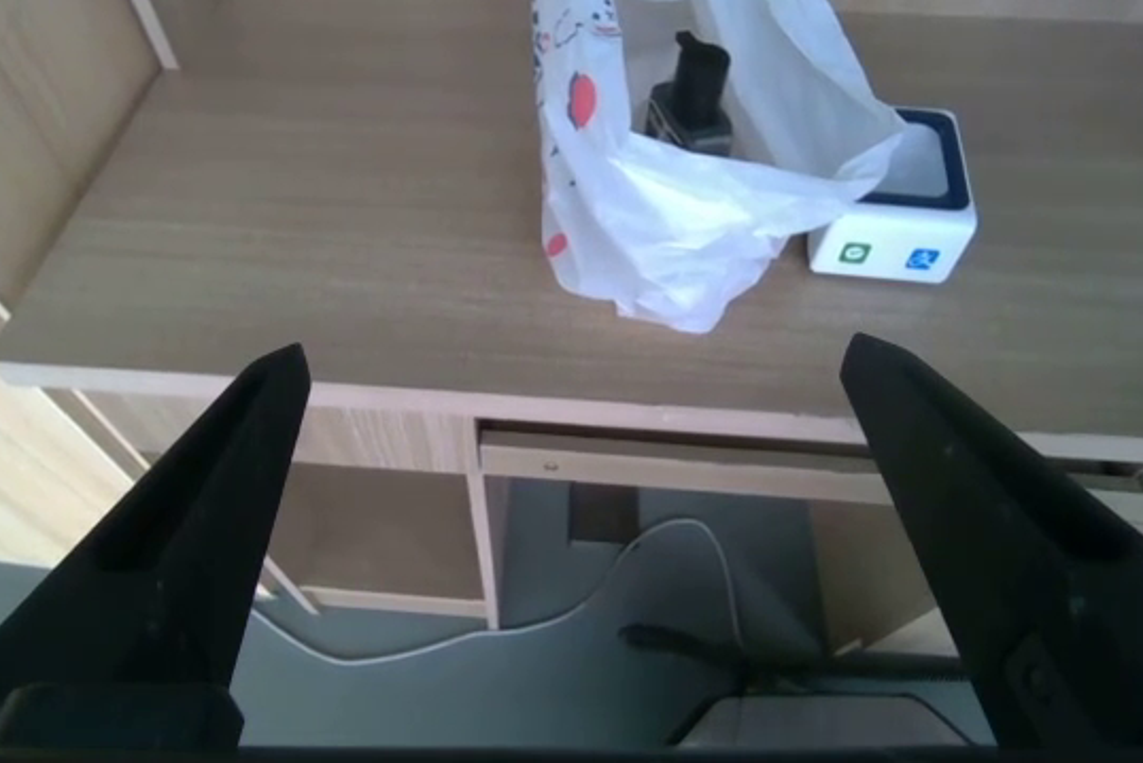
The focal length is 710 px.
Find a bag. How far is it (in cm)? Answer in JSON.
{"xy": [670, 219], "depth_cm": 35.2}
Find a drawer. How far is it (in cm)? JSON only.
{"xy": [349, 436], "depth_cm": 52.2}
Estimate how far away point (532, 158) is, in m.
0.563
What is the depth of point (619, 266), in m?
0.386
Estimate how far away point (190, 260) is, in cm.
49.9
